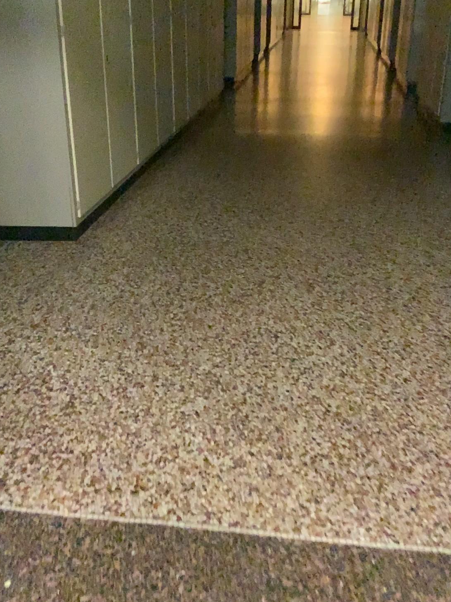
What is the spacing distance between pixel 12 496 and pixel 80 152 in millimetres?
2306

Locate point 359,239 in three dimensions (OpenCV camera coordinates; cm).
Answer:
(80, -37, 389)

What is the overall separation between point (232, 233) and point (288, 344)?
4.52 ft

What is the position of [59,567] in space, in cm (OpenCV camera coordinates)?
(-42, 68, 173)

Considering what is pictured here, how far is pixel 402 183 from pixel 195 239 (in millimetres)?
1912

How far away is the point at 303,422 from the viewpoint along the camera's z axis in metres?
2.29

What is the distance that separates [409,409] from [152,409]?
91 centimetres

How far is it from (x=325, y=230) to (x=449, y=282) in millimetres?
959

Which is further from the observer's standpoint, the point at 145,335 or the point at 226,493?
the point at 145,335

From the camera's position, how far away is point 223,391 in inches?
97.0

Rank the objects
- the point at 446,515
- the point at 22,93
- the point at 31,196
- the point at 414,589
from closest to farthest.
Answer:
the point at 414,589
the point at 446,515
the point at 22,93
the point at 31,196

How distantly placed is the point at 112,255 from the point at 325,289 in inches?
47.9

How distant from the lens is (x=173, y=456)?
2.13 meters

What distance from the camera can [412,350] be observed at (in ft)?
8.91

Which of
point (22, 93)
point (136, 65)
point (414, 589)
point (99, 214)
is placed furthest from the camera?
point (136, 65)

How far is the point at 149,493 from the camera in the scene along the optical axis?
1.98m

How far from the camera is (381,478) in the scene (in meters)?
2.03

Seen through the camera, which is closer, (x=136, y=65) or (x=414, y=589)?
(x=414, y=589)

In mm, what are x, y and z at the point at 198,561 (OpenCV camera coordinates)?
(-69, 676, 1748)

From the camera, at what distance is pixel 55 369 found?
2.59 meters

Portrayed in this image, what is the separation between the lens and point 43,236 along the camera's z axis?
12.6 feet

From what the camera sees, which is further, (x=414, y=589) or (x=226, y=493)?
(x=226, y=493)

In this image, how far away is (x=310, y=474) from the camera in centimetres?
205
